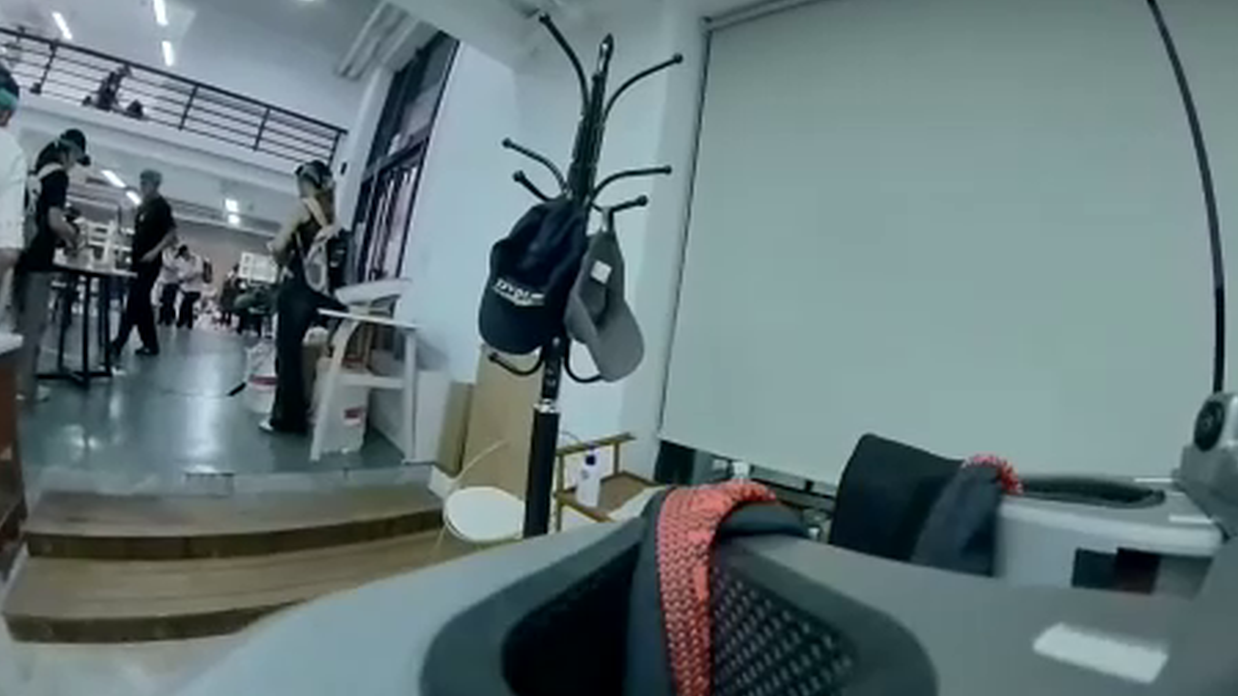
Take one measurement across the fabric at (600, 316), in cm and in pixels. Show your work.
Real size ≈ 22.4 cm
Edge pixels: (584, 255), (616, 377)
Size in the image = √((616 − 584)² + (377 − 255)²) = 126 px
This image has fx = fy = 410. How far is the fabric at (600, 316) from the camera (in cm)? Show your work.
Distance = focal length × real size ÷ size in the image = 410 × 22.4 ÷ 126 = 72.9 cm
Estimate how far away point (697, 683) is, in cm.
7.5
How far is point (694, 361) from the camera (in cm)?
150.3
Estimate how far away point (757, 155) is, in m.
1.458
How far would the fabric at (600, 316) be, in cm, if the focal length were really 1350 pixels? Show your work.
Distance = focal length × real size ÷ size in the image = 1350 × 22.4 ÷ 126 = 240.0 cm
